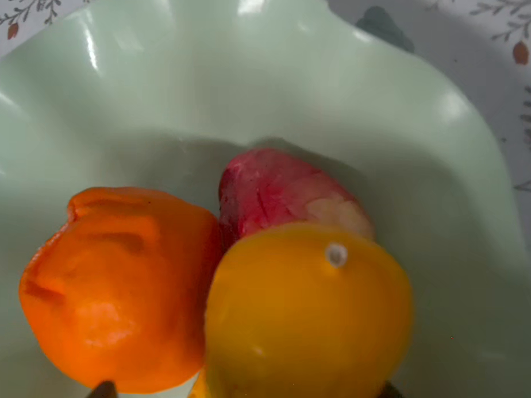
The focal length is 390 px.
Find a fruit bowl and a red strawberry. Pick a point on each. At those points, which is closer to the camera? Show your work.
Fruit bowl: pixel (198, 68), depth ≈ 15.5 cm
Red strawberry: pixel (274, 190), depth ≈ 13.3 cm
Depths: 13.3 < 15.5
Closer: red strawberry
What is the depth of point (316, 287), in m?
0.076
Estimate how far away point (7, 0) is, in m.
0.245
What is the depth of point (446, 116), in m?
0.113
